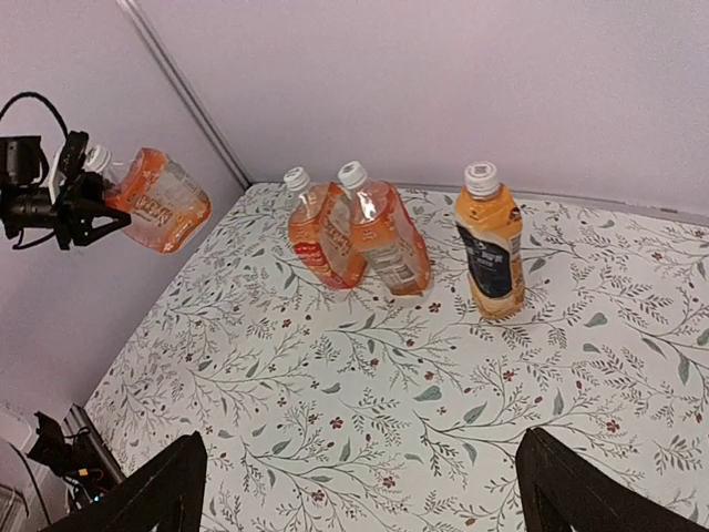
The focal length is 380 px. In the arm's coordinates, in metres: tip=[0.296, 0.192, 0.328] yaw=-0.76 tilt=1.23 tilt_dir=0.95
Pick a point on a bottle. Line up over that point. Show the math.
Bottle: pixel (388, 238)
Going straight down, the gripper lands at: (478, 518)
Gap right in the image ≈ -0.038 m
Gap up in the image ≈ 0.301 m
Image right, in the arm's axes = (cos(yaw), sin(yaw)) = (cos(-0.76), sin(-0.76)) = (0.725, -0.689)
Image up, in the arm's axes = (-sin(yaw), cos(yaw)) = (0.689, 0.725)
Move = gap right × image right + gap up × image up = -0.038 × (0.725, -0.689) + 0.301 × (0.689, 0.725) = (0.180, 0.244) m
Goal = tip + move = (0.296, 0.192) + (0.180, 0.244) = (0.476, 0.436) m
Length of the move = √(0.180² + 0.244²) = 0.303 m
Lined up before the move (within 0.02 m)? 0.303 ≥ 0.02, so no
